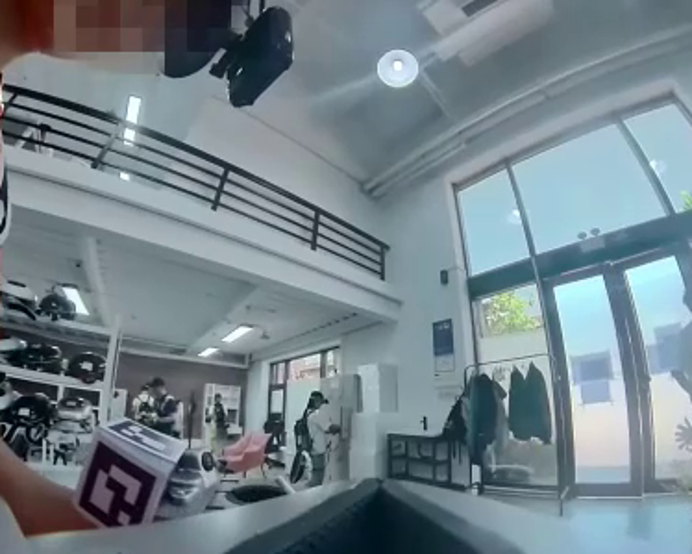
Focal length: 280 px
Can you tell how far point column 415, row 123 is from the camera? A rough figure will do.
182 inches

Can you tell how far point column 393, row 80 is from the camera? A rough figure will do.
136 inches

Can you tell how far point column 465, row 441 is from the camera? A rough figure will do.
100 inches

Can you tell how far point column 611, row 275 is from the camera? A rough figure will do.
96 inches

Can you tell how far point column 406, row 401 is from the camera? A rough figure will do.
138 inches

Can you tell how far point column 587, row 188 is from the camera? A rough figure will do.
114 inches

